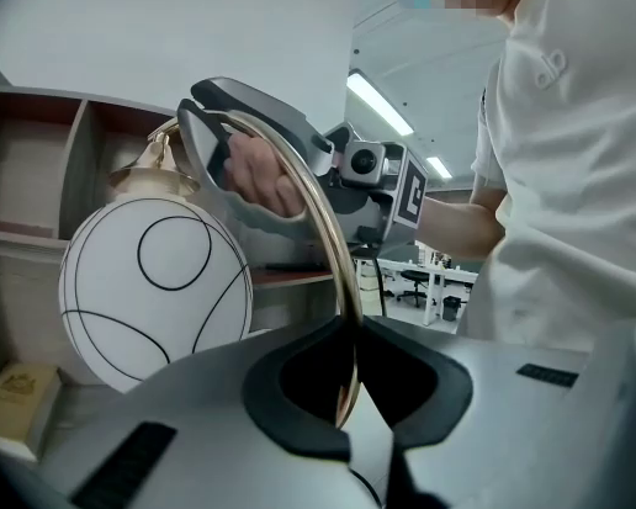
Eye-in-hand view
Prompt: Pixel (390, 219) or pixel (275, 272), farther from camera?
Response: pixel (275, 272)

Prompt: Tell me the distance from the viewpoint to pixel (273, 268). [meters] No need to be exact.
Response: 0.47 meters

Prompt: Is pixel (273, 275) less than 1 meter away from where the picture was taken? Write 1 for yes and 0 for no.
Response: 1

